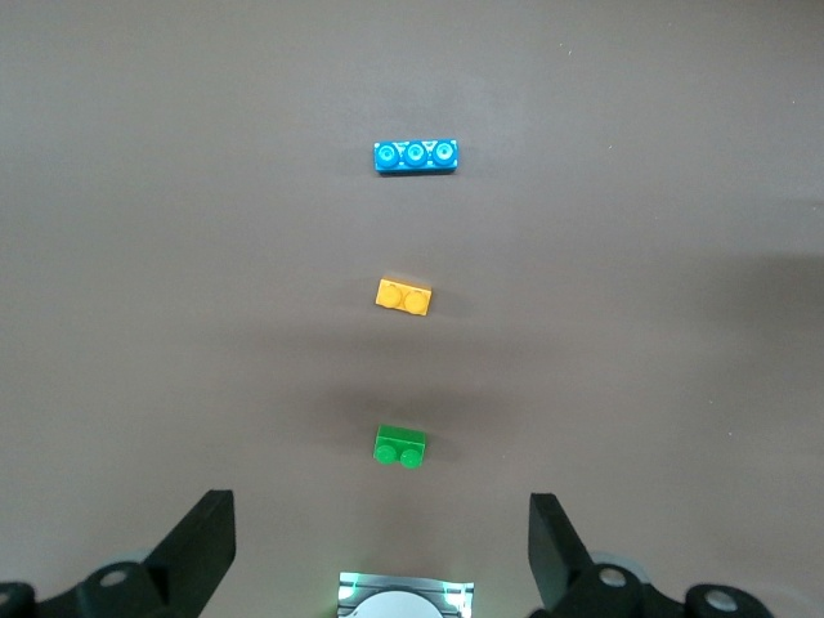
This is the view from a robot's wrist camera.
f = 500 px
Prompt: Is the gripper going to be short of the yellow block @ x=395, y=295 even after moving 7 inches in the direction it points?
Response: Yes.

